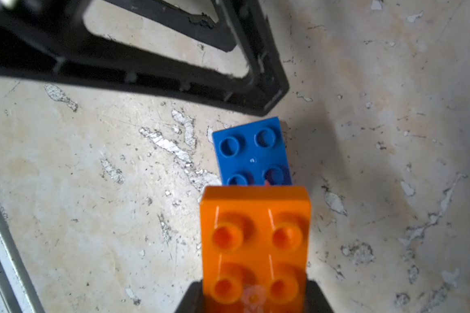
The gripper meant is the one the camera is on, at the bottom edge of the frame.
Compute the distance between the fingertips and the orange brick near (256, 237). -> 3.1 centimetres
